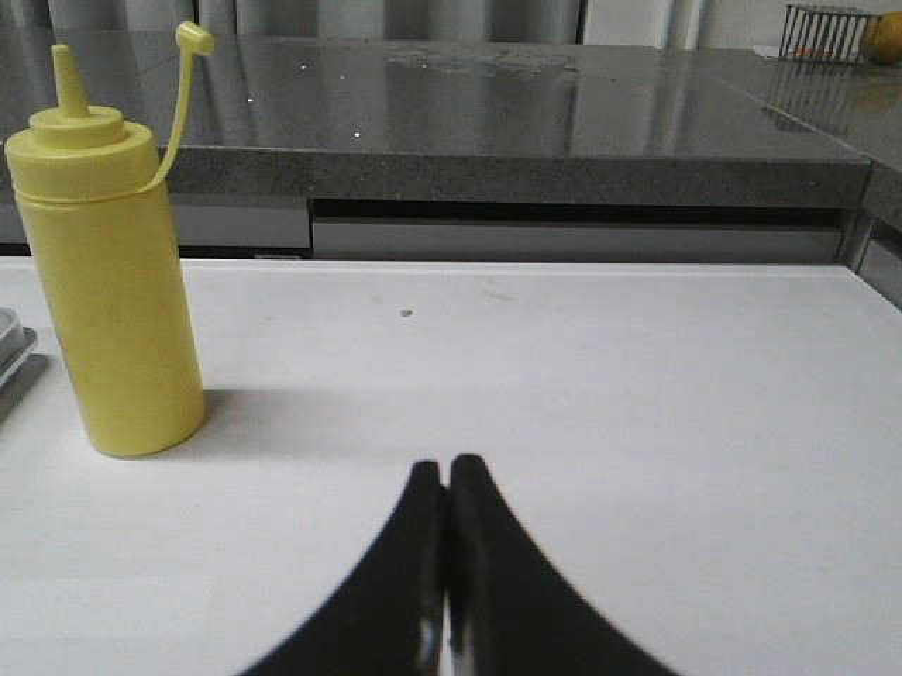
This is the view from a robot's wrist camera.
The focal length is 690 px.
Q: How far is the yellow bottle from my fingertips? In cm, please. Leave out the unit.
A: 25.4
